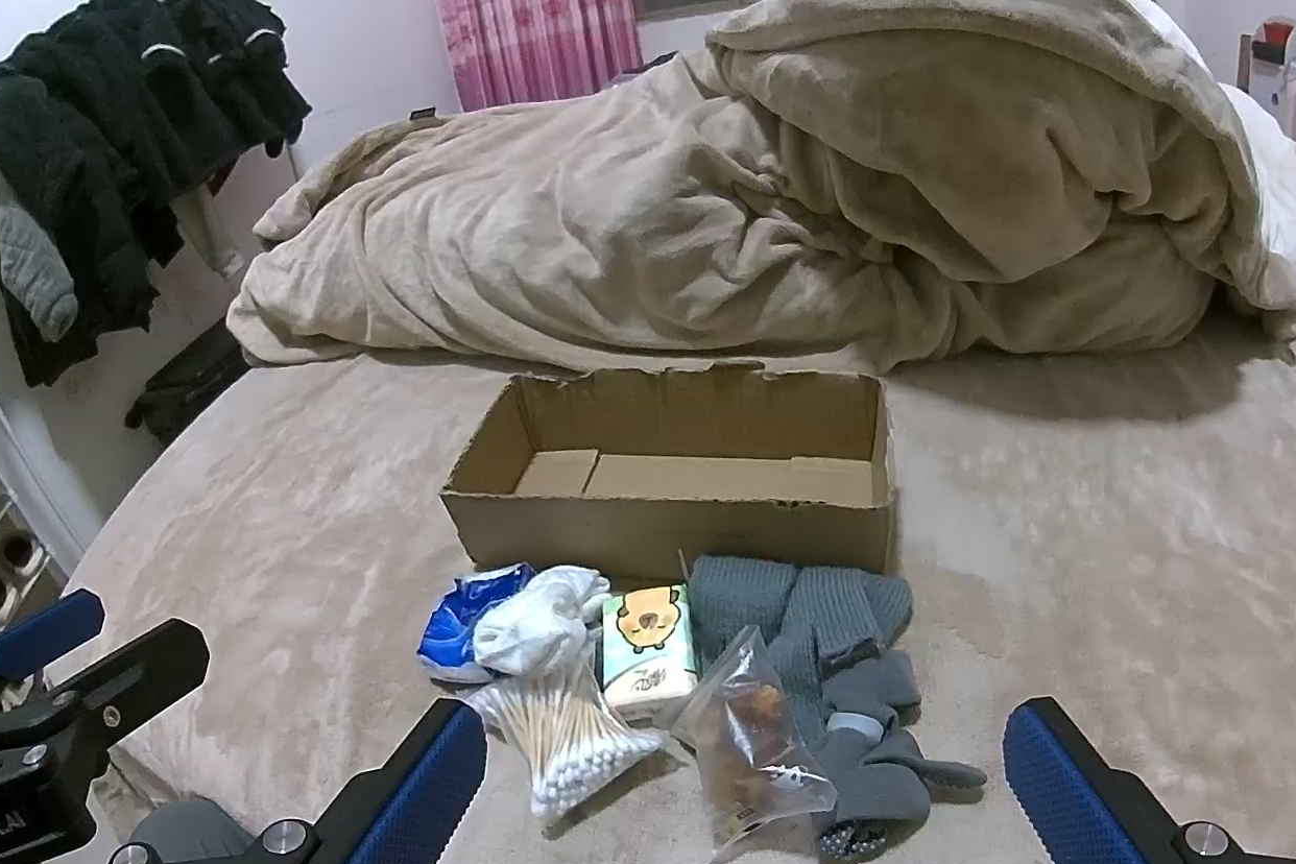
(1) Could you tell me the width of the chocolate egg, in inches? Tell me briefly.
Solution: I can't answer that: there isn't a chocolate egg in the photo.
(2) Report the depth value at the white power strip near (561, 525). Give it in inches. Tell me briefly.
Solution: I don't see a white power strip.
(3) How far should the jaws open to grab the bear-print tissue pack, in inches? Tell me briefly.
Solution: I'd put it at 1.8 inches.
